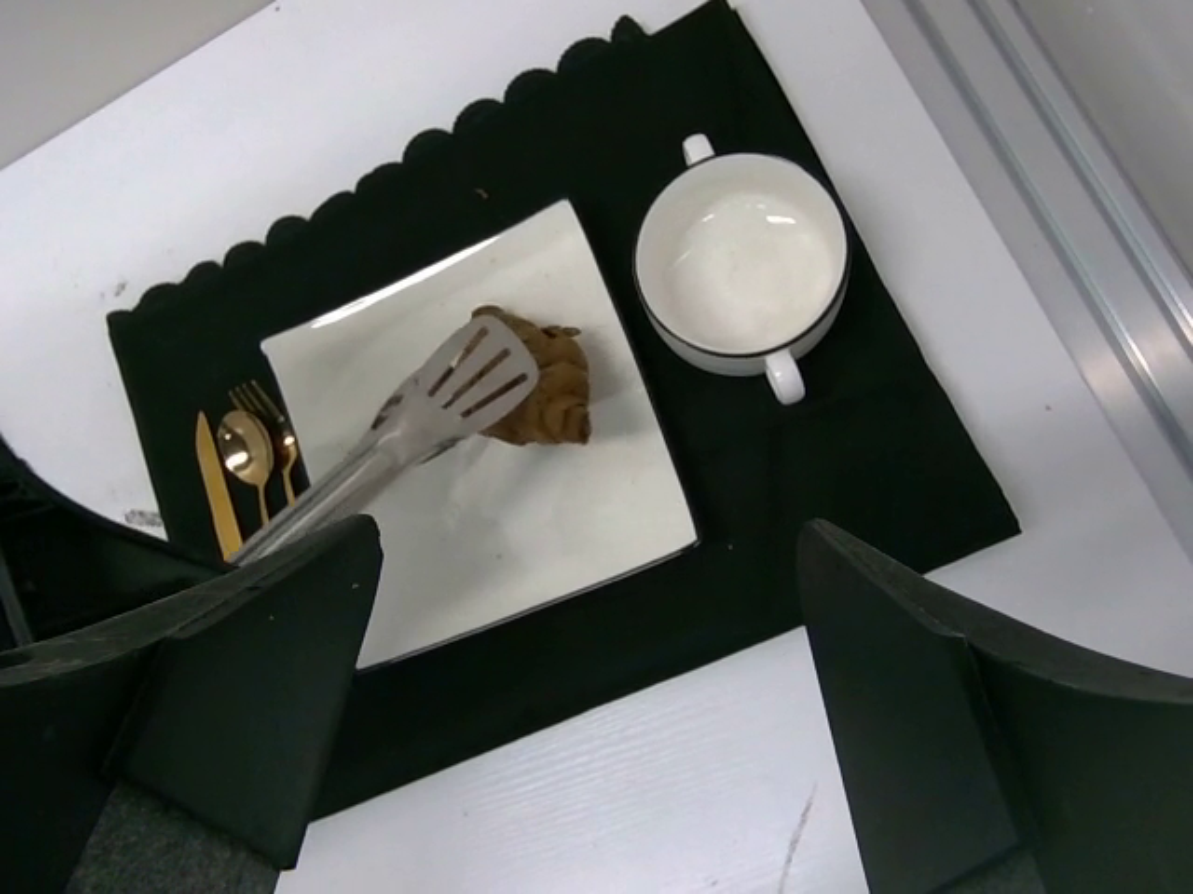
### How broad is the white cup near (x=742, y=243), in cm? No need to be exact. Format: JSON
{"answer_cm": 11}

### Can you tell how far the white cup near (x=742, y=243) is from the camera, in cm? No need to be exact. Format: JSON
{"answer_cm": 39}

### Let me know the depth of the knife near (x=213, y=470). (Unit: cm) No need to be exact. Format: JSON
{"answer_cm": 47}

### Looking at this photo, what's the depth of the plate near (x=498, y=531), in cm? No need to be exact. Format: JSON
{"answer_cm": 41}

